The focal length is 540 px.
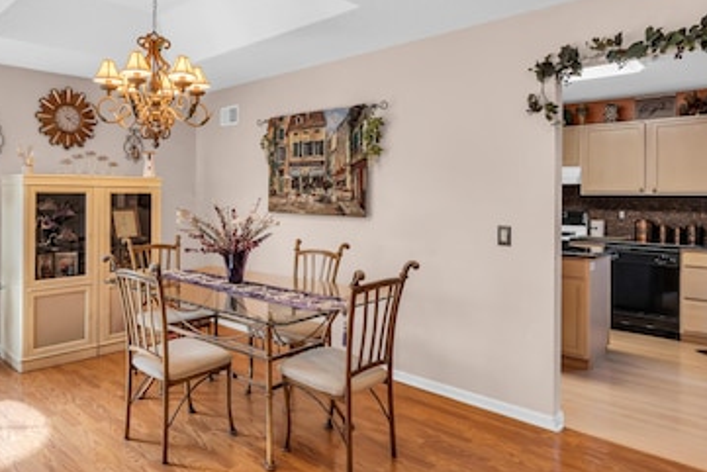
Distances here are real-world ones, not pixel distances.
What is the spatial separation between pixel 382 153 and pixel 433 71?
675mm

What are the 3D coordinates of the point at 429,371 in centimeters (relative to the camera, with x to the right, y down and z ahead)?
(48, 92, 389)

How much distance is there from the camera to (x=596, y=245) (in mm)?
5992

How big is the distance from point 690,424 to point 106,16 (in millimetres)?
4610

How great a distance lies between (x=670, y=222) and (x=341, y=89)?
12.5 feet

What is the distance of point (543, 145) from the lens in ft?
10.8

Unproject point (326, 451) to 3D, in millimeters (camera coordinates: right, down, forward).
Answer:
(-171, 1126, 2901)

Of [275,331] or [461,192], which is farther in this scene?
[461,192]

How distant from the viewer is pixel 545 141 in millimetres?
3293

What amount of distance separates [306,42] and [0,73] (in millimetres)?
2563

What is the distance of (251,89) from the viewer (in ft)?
16.2

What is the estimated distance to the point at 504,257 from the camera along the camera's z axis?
3.50m

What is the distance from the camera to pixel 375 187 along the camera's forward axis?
409 cm

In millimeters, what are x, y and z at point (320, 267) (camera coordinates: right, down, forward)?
(-298, 240, 4307)

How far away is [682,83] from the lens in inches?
212

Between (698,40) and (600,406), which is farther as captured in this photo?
(600,406)

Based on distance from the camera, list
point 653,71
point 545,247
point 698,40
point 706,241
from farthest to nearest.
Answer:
point 706,241, point 653,71, point 545,247, point 698,40

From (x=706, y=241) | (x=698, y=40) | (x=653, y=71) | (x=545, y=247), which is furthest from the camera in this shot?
(x=706, y=241)

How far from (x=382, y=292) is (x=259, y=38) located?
1993 mm

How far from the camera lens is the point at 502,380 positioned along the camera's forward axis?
3.55 metres

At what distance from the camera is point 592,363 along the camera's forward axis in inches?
181

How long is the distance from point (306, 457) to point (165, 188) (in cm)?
335

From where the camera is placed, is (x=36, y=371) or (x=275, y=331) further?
(x=36, y=371)
